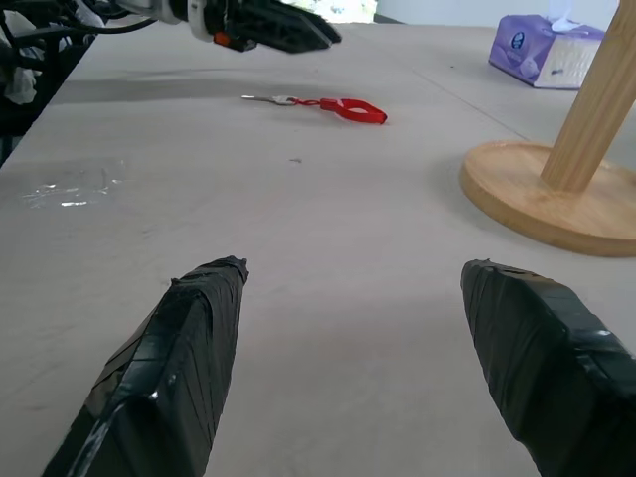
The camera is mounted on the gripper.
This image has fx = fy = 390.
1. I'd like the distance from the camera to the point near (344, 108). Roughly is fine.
344 mm
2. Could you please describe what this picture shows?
A robot gripper with two black-wrapped fingers is open above a pale tabletop that holds a red-handled item, a round wooden base with a post and a purple and white pack of tissues, with another robot arm at the top.
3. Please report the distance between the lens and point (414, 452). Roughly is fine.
125 mm
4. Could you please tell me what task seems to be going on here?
Unclear; the gripper is open and empty.
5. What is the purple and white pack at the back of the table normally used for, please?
It holds tissues for wiping or cleaning.
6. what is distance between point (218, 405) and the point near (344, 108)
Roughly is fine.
309 mm
